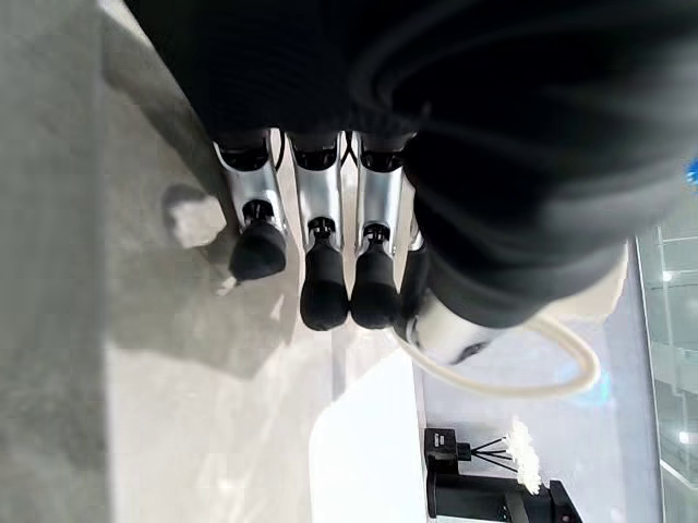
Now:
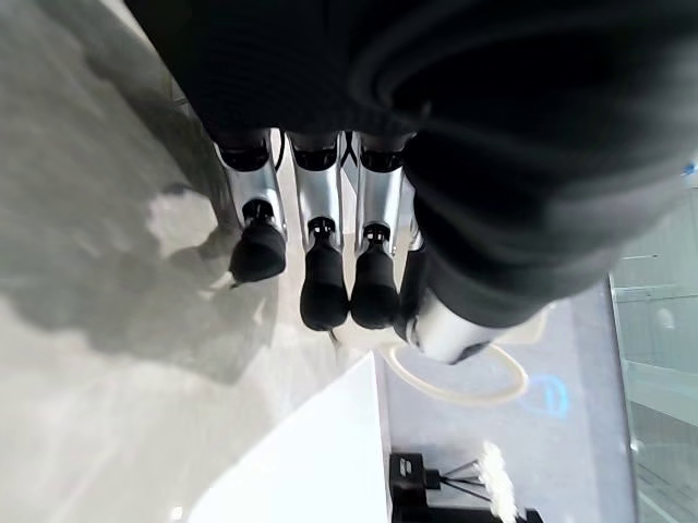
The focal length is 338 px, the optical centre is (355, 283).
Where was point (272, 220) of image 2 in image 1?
on the gripper
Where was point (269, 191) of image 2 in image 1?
on the gripper
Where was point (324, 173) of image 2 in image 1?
on the gripper
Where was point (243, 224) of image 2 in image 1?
on the gripper
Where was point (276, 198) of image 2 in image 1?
on the gripper
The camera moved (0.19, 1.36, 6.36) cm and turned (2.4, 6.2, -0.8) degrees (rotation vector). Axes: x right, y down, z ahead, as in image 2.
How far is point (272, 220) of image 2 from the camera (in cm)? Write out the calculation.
Match in image 1: it moves with the camera, so can't triangulate
Estimated depth ≈ 12.2 cm
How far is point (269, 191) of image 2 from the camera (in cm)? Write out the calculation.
Match in image 1: it moves with the camera, so can't triangulate
Estimated depth ≈ 11.9 cm
